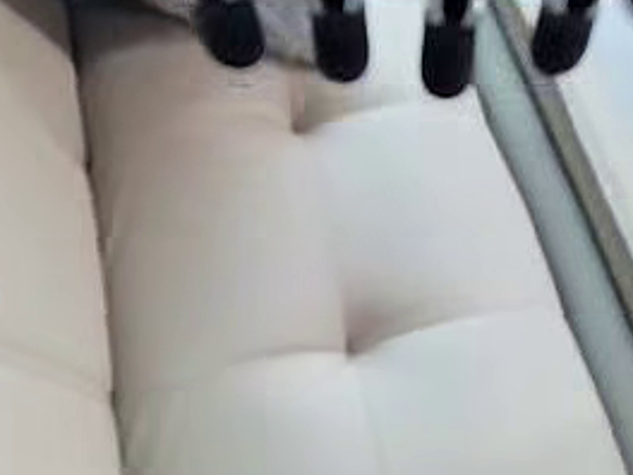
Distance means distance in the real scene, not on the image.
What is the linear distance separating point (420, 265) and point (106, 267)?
0.706ft

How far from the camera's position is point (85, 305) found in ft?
1.671

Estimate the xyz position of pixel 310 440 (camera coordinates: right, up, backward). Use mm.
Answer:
(-3, -128, -467)

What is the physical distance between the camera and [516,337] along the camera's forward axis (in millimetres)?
508

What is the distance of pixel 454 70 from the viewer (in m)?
0.183

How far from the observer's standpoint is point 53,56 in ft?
1.951

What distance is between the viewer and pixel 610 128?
605 millimetres

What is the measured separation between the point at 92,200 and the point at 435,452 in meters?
0.300

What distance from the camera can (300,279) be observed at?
0.520 metres

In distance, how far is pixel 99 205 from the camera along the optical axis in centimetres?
54.3

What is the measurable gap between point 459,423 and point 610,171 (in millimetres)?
258

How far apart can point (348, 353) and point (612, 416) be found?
0.202m

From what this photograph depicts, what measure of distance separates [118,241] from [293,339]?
138 mm

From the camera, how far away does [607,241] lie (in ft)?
1.842

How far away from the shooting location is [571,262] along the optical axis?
1.853 feet

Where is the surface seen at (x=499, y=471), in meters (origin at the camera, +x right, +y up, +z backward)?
(0.119, -0.153, -0.461)

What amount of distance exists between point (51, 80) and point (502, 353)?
390 millimetres

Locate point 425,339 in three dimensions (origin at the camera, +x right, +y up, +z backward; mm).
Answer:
(76, -72, -502)
